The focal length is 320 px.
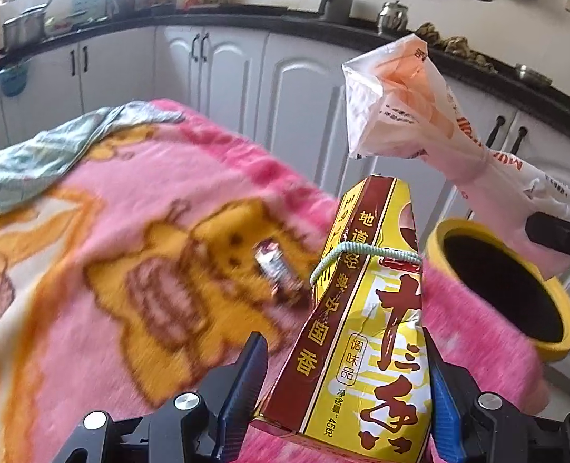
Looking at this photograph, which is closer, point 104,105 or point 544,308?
point 544,308

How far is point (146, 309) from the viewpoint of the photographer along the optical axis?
0.794 ft

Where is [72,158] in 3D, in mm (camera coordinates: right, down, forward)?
(-331, -118, 416)

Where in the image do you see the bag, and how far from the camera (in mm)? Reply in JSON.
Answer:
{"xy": [419, 122], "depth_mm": 146}

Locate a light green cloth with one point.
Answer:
(18,165)

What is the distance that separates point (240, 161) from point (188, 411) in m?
0.396

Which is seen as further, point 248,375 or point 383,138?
point 383,138

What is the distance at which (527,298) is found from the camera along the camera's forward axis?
1.422 feet

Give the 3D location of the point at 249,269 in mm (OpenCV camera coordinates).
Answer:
(-32, 34, 290)

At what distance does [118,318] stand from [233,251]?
0.408 ft

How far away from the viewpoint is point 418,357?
0.085m

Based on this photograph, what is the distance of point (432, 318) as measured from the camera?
0.255 m

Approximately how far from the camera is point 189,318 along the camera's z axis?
9.50 inches

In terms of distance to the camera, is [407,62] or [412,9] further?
[412,9]

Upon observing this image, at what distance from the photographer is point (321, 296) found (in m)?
0.101

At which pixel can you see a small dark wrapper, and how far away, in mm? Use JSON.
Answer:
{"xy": [277, 269], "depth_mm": 284}

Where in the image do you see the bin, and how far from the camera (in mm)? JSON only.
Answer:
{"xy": [503, 285], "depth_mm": 476}

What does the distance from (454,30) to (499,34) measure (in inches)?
7.15

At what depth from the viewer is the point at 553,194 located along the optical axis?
15.0 centimetres

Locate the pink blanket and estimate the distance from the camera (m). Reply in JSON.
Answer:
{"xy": [71, 296], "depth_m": 0.239}

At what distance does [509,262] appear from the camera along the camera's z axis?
0.464 m

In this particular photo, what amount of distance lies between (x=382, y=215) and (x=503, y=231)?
0.102 meters
